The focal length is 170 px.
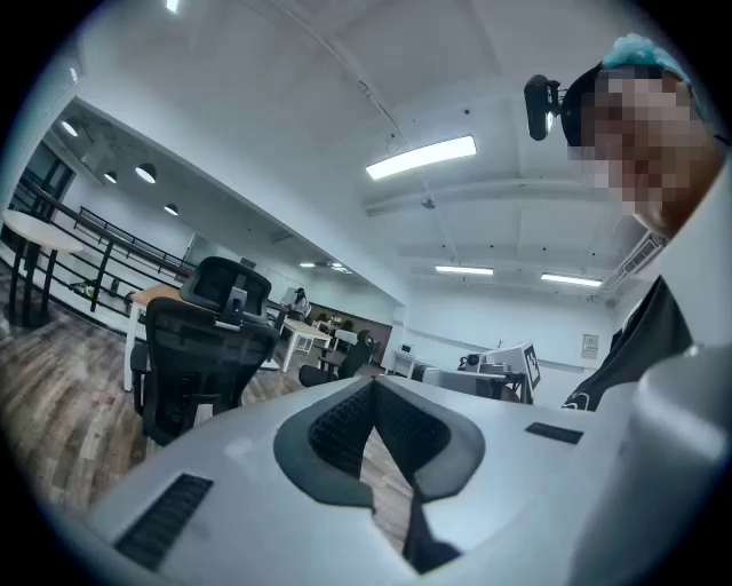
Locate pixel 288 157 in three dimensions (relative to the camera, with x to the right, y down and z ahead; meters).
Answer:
(-1.266, -2.154, 2.198)

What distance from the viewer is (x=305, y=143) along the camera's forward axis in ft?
7.534

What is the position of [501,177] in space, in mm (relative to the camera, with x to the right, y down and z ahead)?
(1909, -1637, 1833)

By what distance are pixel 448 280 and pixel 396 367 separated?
116.13 inches

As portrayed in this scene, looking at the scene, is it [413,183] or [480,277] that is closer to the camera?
[413,183]

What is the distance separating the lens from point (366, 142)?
215.3cm

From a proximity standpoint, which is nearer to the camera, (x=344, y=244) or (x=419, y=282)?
(x=344, y=244)

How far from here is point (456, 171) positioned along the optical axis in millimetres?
2078

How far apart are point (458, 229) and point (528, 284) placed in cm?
228.2

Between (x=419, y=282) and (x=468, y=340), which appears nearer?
(x=468, y=340)

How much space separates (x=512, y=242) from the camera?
9.103ft

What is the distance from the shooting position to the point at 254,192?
6.332 ft

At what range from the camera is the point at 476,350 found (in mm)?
3689

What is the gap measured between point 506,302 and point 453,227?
2358 millimetres

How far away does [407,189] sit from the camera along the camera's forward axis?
110.36 inches

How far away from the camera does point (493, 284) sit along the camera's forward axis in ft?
12.487

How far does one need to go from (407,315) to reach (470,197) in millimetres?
3631

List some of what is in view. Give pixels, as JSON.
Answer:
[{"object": "chair", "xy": [196, 342]}]
